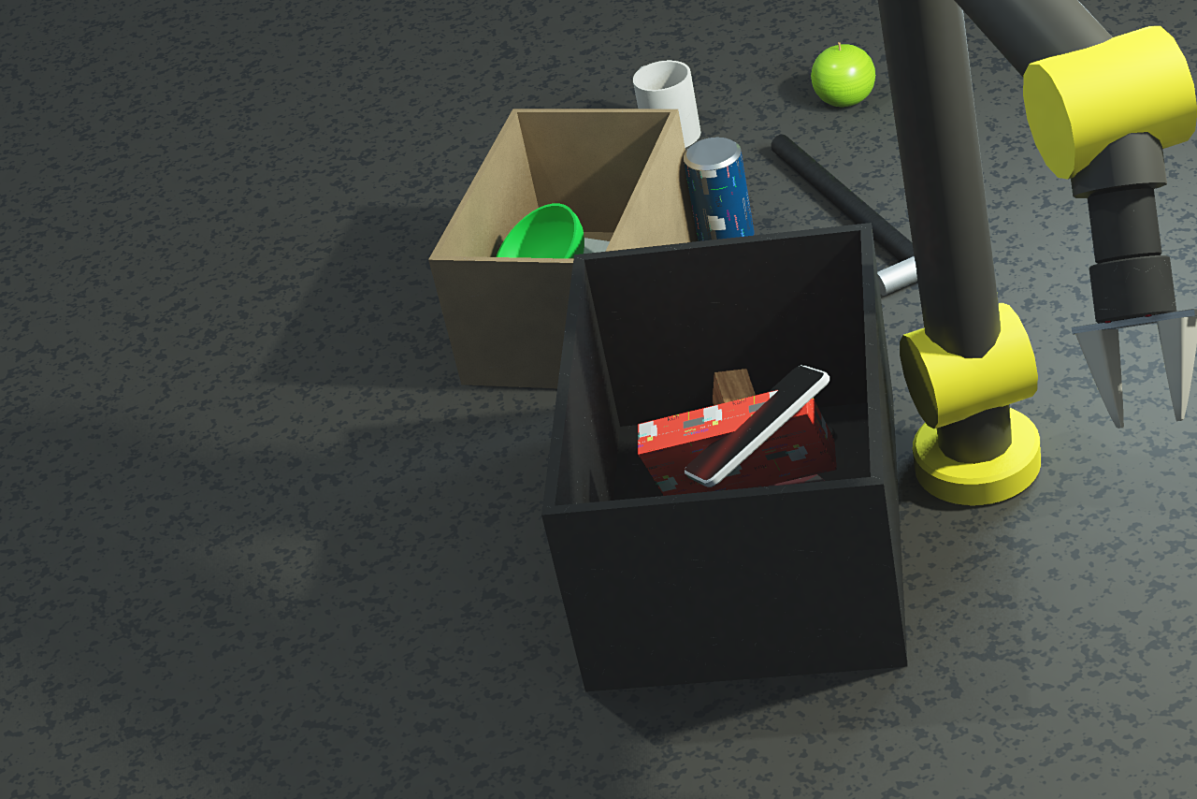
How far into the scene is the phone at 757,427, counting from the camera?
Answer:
2.18 m
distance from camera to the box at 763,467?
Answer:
2.25 m
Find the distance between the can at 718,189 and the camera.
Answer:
2.68 m
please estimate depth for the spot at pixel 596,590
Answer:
2.13 m
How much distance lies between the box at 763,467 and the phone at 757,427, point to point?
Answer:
0.08 m
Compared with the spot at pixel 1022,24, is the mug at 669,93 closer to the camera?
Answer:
No
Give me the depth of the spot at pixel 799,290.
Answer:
2.39 m
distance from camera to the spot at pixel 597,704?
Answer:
2.20 m
